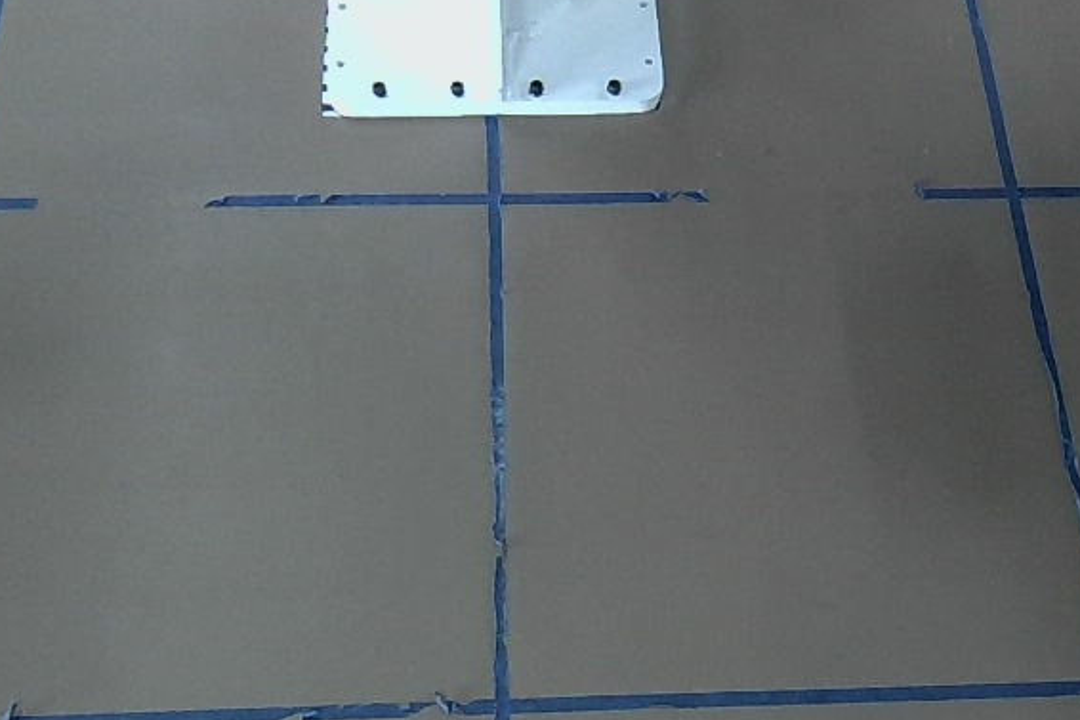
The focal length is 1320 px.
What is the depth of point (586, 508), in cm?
88.9
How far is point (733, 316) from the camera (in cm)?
96.5
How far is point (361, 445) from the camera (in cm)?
90.8
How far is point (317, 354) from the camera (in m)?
0.937
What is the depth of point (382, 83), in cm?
101.9
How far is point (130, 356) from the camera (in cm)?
92.8
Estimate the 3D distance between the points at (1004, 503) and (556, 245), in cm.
37.3
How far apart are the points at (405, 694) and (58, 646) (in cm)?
22.4
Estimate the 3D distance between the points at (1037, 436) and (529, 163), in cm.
43.0
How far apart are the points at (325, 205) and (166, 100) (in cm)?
15.9
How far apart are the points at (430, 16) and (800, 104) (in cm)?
30.2
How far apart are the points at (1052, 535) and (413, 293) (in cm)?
48.3
